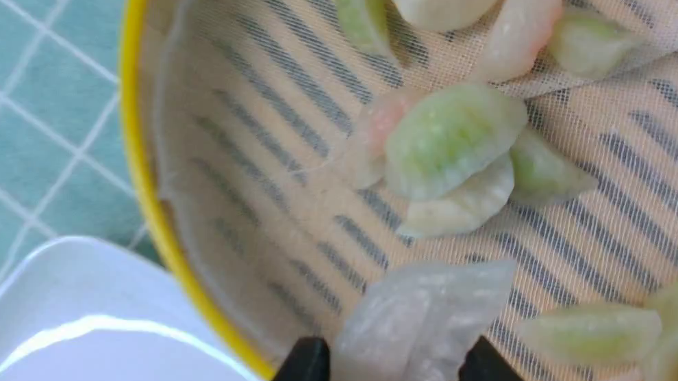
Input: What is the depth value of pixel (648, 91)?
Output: 23.5 cm
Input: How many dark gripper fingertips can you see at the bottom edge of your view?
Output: There are two dark fingertips in view.
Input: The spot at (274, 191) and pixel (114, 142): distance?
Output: 8.9 cm
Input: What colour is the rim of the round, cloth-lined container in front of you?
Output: The rim is yellow.
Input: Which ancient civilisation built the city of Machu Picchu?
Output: The Inca built Machu Picchu.
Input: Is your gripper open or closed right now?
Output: Partly closed, around a whitish piece
